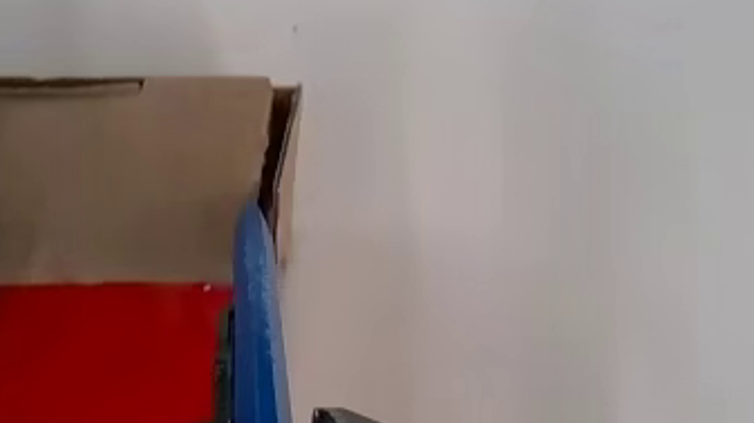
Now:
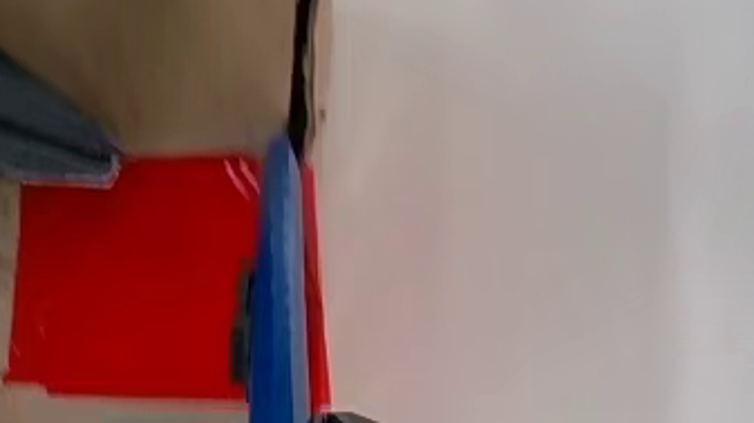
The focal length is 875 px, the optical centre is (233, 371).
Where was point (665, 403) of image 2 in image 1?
out of view
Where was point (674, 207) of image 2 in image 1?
[620, 419]
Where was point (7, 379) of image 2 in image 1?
out of view
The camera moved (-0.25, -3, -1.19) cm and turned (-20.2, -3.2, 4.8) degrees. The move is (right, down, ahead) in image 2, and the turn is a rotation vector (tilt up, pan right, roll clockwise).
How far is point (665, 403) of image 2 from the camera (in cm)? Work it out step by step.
Match in image 1: out of view, so can't triangulate
Estimated depth ~ 20.9 cm
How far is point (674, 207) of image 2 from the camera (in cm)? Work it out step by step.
Match in image 1: (620, 419)
Lens distortion: small
Without the rotation = (620, 419) rotated by (20.2, 3.2, -4.8) degrees = (692, 61)
Shift in y = 61 - 207 = -146 px
Pixels from centre = 61 - 371 = -310 px
Depth = (focal length * move down - pixels from centre * move ahead) / shift = (875 * (-3) - (-310) * (-1.19)) / (-146) = (-2625 - 368.9) / (-146) = -2993.9 / (-146) = 20.5 cm
